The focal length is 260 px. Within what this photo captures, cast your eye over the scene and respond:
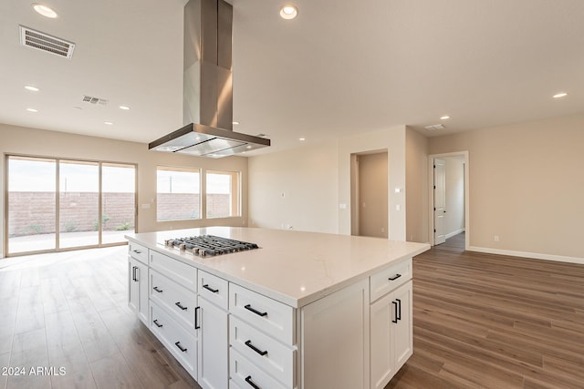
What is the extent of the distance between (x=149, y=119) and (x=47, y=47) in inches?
97.5

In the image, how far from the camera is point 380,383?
1555 mm

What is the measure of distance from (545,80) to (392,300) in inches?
148

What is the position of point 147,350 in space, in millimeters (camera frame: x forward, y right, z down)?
(2174, -1211, 1307)

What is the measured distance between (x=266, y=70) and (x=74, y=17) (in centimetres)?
175

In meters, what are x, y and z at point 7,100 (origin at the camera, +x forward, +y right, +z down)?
(4.00, -4.38, -1.45)

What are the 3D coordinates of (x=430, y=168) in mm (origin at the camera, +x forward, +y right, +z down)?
(6496, 3459, -639)

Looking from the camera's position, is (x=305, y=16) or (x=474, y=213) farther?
(x=474, y=213)

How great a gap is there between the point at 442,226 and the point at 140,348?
284 inches

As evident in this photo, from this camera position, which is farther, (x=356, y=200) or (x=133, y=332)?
(x=356, y=200)

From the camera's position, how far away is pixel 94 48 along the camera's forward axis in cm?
259

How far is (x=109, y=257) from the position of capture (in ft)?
18.1

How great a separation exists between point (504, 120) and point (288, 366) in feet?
20.6

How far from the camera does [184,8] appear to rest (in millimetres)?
2045

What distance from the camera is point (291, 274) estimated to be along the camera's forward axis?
1.28 meters

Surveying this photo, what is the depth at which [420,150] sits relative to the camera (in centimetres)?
611

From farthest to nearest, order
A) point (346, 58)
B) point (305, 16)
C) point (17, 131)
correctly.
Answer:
point (17, 131) > point (346, 58) > point (305, 16)

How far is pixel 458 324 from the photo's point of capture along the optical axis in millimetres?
2514

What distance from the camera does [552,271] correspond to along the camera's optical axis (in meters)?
4.23

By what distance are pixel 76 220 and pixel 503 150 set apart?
9.81 metres

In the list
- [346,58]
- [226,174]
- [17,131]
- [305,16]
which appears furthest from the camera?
[226,174]

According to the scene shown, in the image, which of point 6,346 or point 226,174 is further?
point 226,174

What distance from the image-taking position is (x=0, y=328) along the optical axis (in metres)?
2.50
